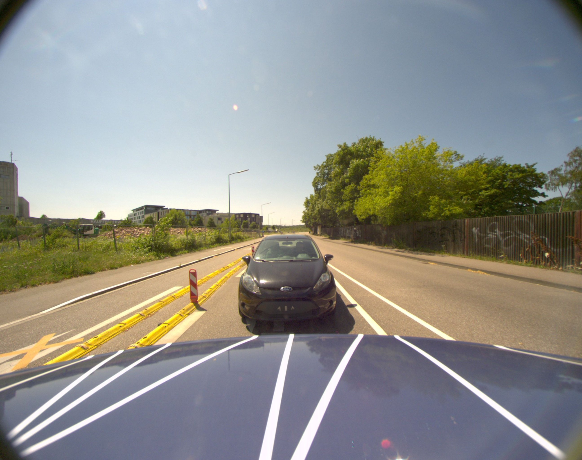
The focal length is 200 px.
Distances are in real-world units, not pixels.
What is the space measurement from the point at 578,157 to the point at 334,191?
63.1 metres

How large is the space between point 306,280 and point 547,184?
76.5 m

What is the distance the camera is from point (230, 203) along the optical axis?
24451 millimetres

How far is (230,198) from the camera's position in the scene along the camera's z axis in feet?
80.0

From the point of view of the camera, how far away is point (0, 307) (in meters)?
4.70

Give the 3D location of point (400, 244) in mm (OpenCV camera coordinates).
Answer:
(8226, 887, 15447)

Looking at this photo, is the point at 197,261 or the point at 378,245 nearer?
the point at 197,261

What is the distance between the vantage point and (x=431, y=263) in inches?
395

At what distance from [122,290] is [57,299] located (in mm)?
1267

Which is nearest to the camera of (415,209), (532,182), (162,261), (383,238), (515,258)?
(515,258)

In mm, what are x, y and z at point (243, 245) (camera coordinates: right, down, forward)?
(-5634, 1527, 23933)

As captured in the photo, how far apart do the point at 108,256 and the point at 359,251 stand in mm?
16593

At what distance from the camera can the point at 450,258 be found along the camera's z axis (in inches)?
438

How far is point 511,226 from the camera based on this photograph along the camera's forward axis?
29.0 feet

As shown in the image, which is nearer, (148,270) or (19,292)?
(19,292)

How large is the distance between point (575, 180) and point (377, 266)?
2770 inches

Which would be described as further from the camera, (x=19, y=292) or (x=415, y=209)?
(x=415, y=209)

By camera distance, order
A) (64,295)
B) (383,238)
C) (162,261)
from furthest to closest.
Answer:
(383,238), (162,261), (64,295)

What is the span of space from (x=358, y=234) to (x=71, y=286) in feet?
78.4

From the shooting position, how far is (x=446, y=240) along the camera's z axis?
40.1 feet

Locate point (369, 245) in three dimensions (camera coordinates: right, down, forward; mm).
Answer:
(7536, 1318, 19892)

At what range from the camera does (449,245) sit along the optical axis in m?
12.0

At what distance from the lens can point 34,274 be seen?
6806mm
